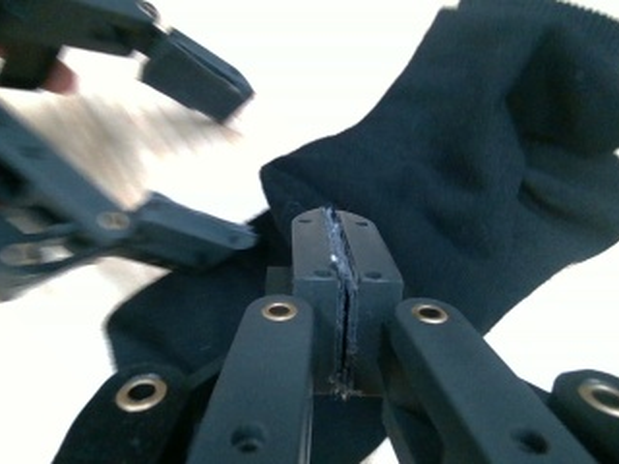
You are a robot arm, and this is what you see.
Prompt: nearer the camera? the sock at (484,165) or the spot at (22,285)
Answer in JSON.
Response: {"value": "spot at (22,285)"}

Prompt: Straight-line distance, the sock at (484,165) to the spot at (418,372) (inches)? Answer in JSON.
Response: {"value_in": 4.2}

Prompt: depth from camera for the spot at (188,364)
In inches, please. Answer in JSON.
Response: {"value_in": 4.1}

